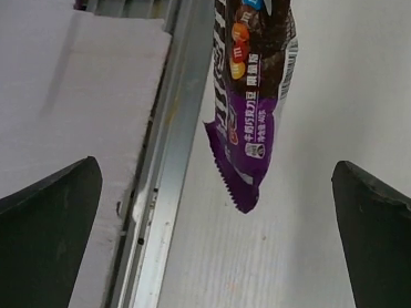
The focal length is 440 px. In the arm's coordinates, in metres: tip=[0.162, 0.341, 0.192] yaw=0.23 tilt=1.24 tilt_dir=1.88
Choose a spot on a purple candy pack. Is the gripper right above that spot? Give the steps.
Purple candy pack: at (250, 89)
Going straight down, the gripper lands at: (246, 197)
Gap right in the image ≈ 0.011 m
Gap up in the image ≈ 0.033 m
Image right, in the arm's axes = (cos(yaw), sin(yaw)) = (cos(0.23), sin(0.23)) = (0.974, 0.228)
Image up, in the arm's axes = (-sin(yaw), cos(yaw)) = (-0.228, 0.974)
Move = gap right · image right + gap up · image up = 0.011 · (0.974, 0.228) + 0.033 · (-0.228, 0.974) = (0.003, 0.035) m
Target = tip + move = (0.162, 0.341) + (0.003, 0.035) = (0.165, 0.376) m
Distance to move = √(0.003² + 0.035²) = 0.035 m
Lined up (within 0.02 m)? 0.035 ≥ 0.02, so no
